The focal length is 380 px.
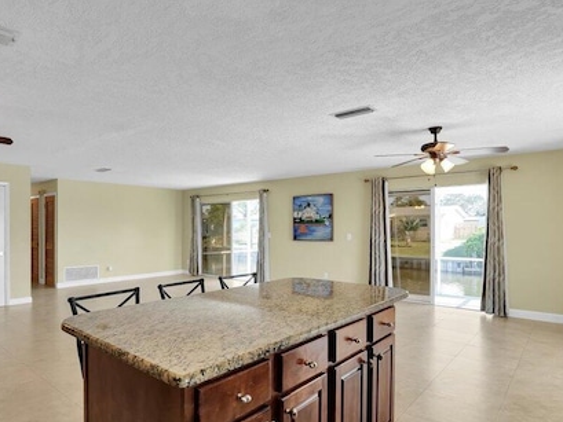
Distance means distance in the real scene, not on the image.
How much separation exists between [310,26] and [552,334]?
16.3 feet

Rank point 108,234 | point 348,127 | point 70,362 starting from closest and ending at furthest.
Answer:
point 70,362
point 348,127
point 108,234

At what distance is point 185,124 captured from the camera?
3.95 meters

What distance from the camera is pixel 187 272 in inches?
398

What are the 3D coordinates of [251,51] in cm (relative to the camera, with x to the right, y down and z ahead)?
(-20, -98, 242)

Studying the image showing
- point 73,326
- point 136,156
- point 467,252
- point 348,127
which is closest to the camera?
point 73,326

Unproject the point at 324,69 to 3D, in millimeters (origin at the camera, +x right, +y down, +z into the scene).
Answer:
(278, -975, 2748)

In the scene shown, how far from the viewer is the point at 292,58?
2553mm

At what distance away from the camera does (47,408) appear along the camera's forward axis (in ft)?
8.43

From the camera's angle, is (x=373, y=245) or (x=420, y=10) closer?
(x=420, y=10)

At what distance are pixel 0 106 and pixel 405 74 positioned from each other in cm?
337

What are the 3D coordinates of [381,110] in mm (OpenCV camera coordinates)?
(908, -921, 3709)

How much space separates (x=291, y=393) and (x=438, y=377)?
2532mm

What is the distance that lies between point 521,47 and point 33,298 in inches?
303

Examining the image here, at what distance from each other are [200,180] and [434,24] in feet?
22.1

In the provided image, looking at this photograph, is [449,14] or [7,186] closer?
[449,14]

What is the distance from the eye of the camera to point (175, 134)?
4.32 metres

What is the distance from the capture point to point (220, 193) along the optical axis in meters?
9.55

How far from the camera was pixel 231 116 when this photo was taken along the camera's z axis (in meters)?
3.74

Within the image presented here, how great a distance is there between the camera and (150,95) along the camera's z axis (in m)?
3.09

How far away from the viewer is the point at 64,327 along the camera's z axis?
1.53 meters

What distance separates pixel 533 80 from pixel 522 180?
3.31m

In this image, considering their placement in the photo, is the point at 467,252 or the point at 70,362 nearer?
the point at 70,362
